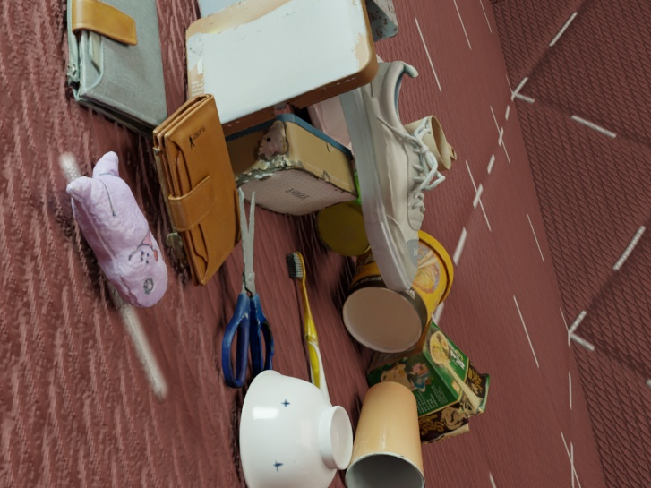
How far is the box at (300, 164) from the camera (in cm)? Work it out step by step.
Edges: (229, 157), (352, 157)
Real size parallel to the image plane ≈ 12.3 cm
Size in the image = 352 - 229 = 123 px
Focal length ≈ 820 px
Distance from the camera = focal length * real size / size in the image = 820 * 12.3 / 123 = 82.0 cm
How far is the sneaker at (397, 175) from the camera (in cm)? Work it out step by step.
Edges: (377, 71), (416, 274)
Real size parallel to the image plane ≈ 21.7 cm
Size in the image = sqrt((416 - 377)^2 + (274 - 71)^2) = 207 px
Distance from the camera = focal length * real size / size in the image = 820 * 21.7 / 207 = 86.0 cm
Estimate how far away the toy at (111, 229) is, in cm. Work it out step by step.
Edges: (92, 168), (156, 303)
Real size parallel to the image plane ≈ 10.3 cm
Size in the image = sqrt((156 - 92)^2 + (303 - 168)^2) = 149 px
Distance from the camera = focal length * real size / size in the image = 820 * 10.3 / 149 = 56.7 cm
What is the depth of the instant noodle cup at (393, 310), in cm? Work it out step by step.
Edges: (430, 235), (360, 344)
Real size parallel to the image plane ≈ 15.1 cm
Size in the image = sqrt((430 - 360)^2 + (344 - 235)^2) = 130 px
Distance from the camera = focal length * real size / size in the image = 820 * 15.1 / 130 = 95.2 cm
